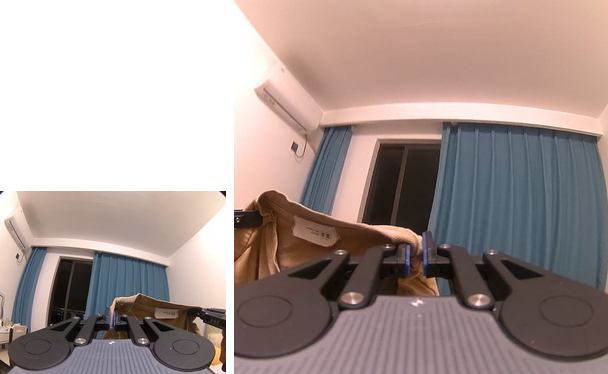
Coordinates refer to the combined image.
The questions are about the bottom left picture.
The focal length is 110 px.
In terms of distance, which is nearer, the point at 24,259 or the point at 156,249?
the point at 24,259

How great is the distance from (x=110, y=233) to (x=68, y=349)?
1948 millimetres

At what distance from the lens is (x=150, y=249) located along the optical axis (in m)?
2.05

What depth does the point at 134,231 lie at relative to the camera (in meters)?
1.65

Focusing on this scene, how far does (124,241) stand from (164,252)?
3.101 feet

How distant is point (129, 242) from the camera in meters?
1.93

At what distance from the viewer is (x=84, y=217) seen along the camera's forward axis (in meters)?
1.39

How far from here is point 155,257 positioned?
215.8 centimetres

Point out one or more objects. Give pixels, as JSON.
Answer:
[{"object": "dark window", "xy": [69, 292]}, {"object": "air conditioner", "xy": [18, 229]}, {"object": "white chair", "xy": [18, 331]}, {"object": "tan ribbed-collar garment", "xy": [166, 308]}]

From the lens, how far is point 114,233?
174.4 cm

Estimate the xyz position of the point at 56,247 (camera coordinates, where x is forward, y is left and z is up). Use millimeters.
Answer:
(1919, 1174, 802)

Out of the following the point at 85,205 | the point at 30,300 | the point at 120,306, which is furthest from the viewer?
the point at 30,300

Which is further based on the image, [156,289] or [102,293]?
[156,289]

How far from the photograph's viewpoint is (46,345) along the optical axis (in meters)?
0.05

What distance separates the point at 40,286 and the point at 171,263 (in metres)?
2.76

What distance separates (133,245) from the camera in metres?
2.01

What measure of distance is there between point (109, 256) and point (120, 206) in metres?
1.04

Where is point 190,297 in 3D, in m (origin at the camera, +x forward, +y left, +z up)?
(1.469, -1.377, -0.209)
